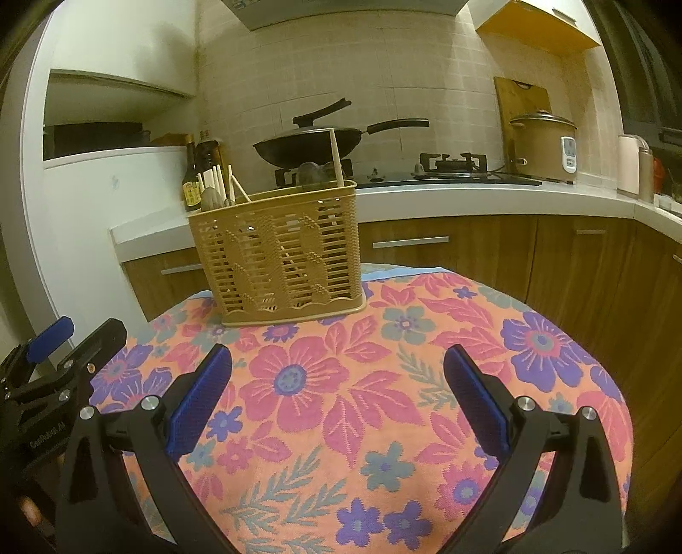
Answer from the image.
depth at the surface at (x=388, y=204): 16.9 inches
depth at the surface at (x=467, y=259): 19.0 inches
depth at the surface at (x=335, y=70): 30.9 inches
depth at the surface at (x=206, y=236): 10.0 inches
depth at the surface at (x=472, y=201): 16.4 inches
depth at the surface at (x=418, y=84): 31.1 inches
